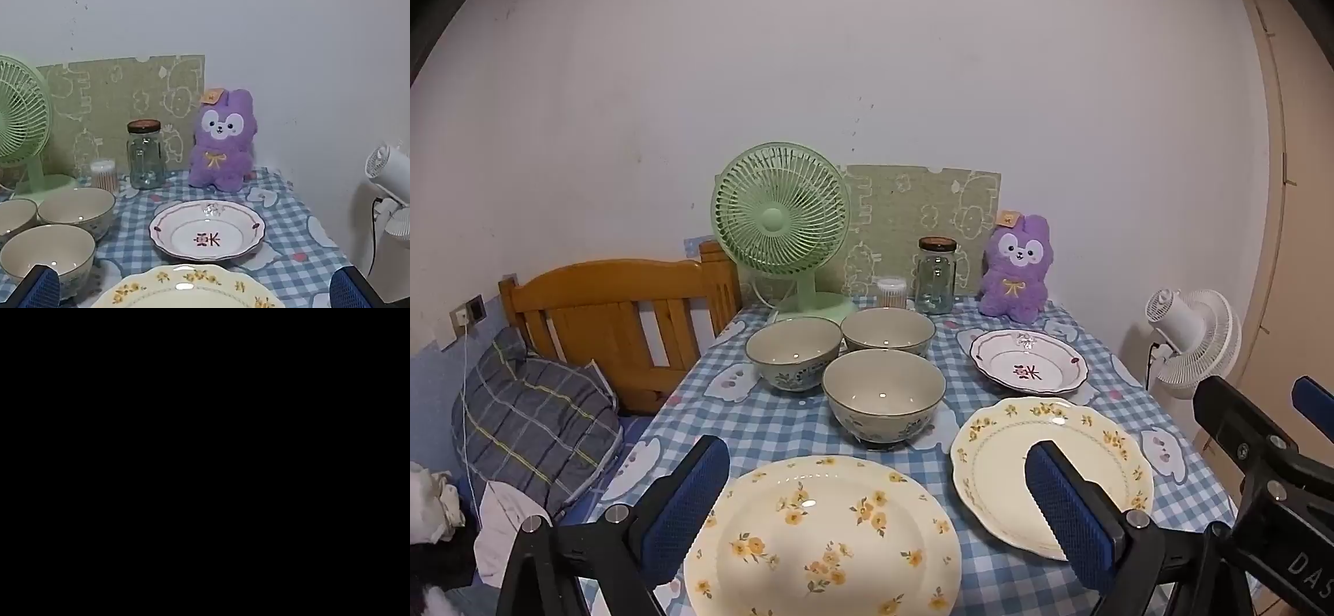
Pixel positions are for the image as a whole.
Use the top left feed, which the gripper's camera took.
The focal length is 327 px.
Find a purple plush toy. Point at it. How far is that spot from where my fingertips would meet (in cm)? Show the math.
Where the fingertips would meet: pixel (197, 266), depth ≈ 12.9 cm
Purple plush toy: pixel (222, 146), depth ≈ 66.9 cm
Forward = object depth − fingertip depth = 66.9 − 12.9 = 54.0 cm
Right of the fingertips ≈ 5.6 cm
Down from the fingertips ≈ -9.7 cm
Distance = √(forward² + right² + down²) = √(54.0² + 5.6² + (-9.7)²) = 55.1 cm
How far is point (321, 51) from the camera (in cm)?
71.8
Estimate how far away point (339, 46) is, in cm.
71.6
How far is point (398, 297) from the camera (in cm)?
110.3
